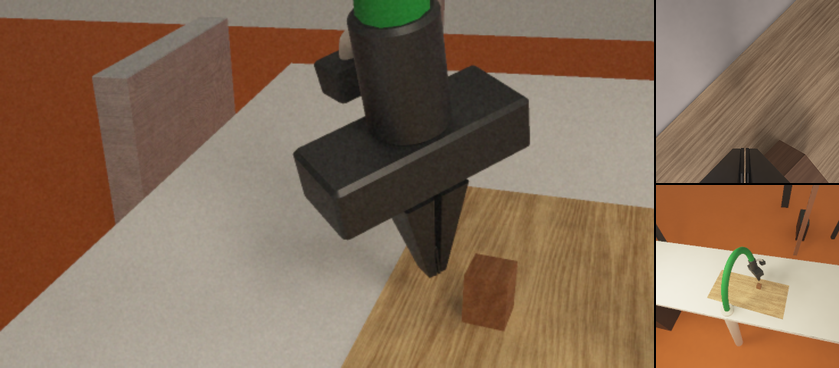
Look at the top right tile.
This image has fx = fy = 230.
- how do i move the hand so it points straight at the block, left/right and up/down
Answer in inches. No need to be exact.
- right 1 inch, down 0 inches
